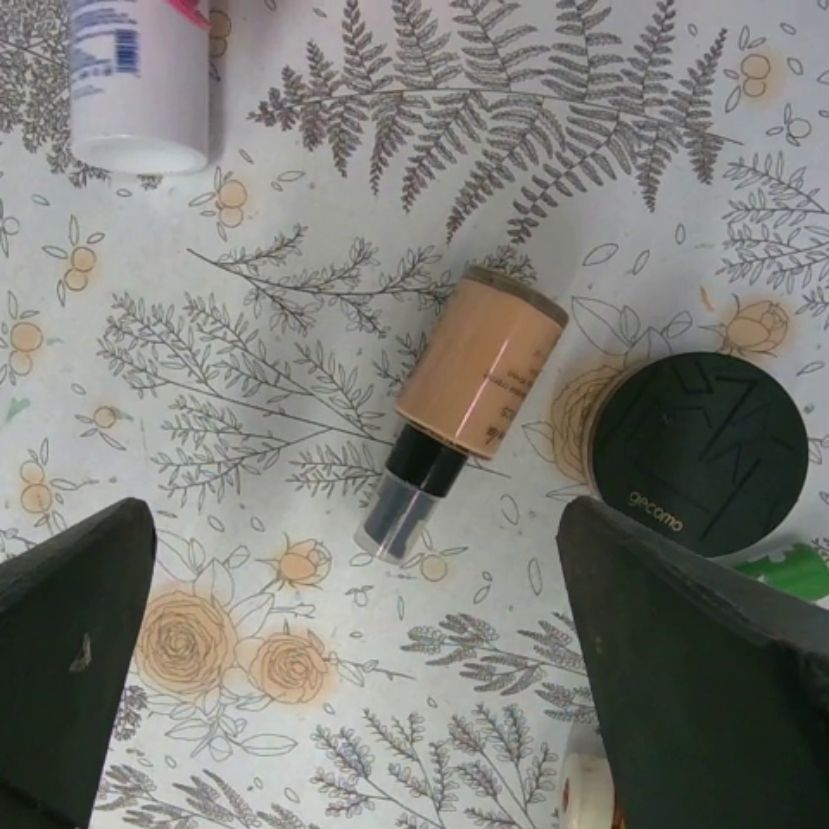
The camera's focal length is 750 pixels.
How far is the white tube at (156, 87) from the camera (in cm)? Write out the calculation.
Actual span ≈ 4.3 cm
Edge pixels: (69, 87), (208, 87)
Span in the image = 208 - 69 = 139 px
Depth = focal length · actual span / span in the image = 750 · 4.3 / 139 = 23.2 cm
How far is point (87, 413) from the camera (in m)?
0.278
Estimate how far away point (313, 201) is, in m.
0.261
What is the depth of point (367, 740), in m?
0.270
